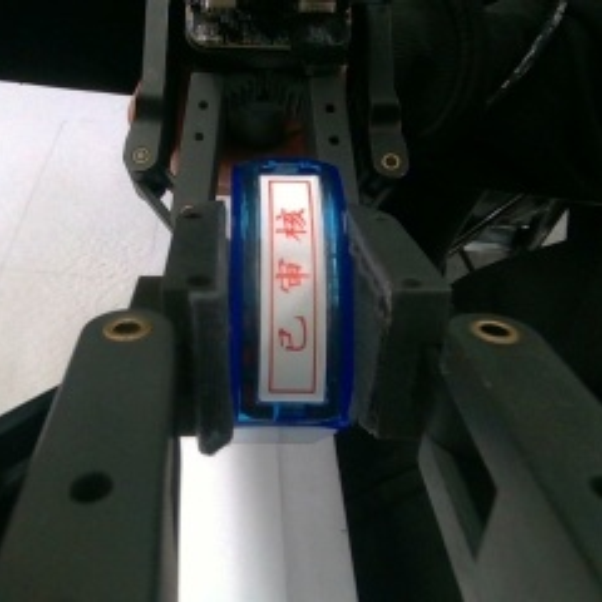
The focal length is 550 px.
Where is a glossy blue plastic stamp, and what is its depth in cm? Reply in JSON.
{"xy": [289, 269], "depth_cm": 10.6}
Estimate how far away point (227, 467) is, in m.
0.270
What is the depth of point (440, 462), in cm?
8.3
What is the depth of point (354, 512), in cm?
26.3
